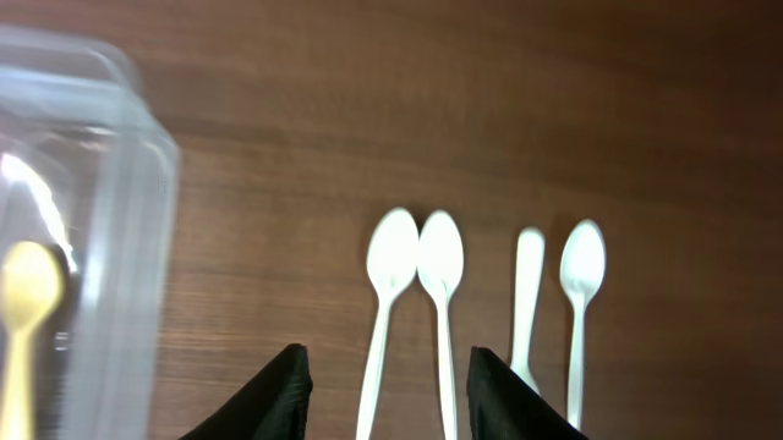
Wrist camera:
Question for the scene: gripper goes 20 centimetres ahead in its facing direction — is the yellow spoon at 31,292 still beyond it? True or false? False.
Question for the scene: gripper goes 20 centimetres ahead in its facing direction — is the yellow handle at 22,421 still beyond it? True or false? False.
Say whether the arm needs to shift left or right to align with the yellow handle at 22,421. left
What's the left-right separation from the fingertips to the yellow spoon at 31,292, in cm? Just the number. Count left as positive. 22.6
